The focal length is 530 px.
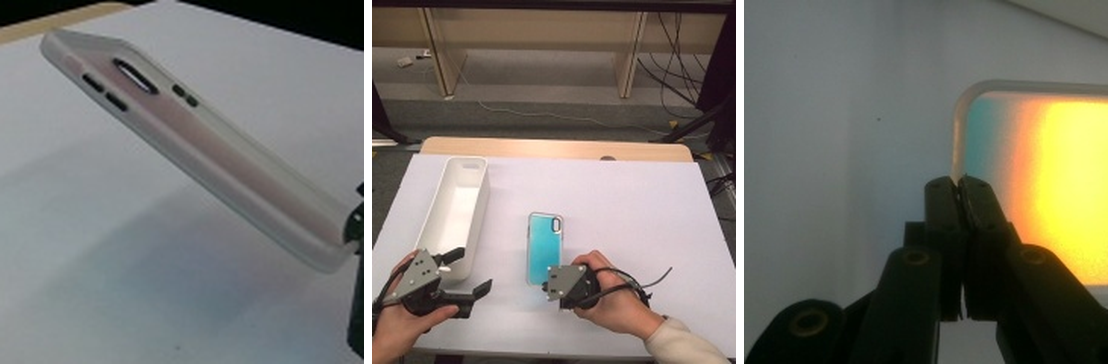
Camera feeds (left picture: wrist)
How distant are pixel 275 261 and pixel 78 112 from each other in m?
0.20

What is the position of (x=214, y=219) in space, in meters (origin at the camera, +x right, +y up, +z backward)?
(0.018, -0.022, -0.311)

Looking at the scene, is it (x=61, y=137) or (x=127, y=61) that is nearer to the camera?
(x=127, y=61)

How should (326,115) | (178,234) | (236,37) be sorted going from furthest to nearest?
(236,37)
(326,115)
(178,234)

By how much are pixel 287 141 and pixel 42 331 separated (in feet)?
0.81

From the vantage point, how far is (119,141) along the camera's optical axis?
37.5cm

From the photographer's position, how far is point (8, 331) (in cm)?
21.6

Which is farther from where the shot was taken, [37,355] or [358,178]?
[358,178]

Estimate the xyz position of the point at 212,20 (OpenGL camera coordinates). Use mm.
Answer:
(32, 186, -633)

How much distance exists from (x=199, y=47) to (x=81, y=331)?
1.281 ft

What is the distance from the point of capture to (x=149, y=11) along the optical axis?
64.3 centimetres

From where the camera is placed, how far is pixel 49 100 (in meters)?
0.42

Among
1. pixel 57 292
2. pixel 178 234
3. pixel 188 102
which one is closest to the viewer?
pixel 57 292

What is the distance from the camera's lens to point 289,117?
0.44 meters

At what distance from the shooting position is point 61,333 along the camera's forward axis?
0.22 meters

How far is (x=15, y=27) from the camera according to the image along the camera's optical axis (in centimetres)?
61.9

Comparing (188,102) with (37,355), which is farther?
(188,102)

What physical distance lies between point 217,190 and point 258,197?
1.4 cm

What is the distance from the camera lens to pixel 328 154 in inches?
15.63

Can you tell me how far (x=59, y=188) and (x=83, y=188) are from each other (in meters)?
0.01

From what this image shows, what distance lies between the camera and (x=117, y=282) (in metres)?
0.25

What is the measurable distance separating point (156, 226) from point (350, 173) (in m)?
0.15

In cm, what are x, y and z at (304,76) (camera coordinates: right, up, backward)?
(10.9, 9.6, -51.6)
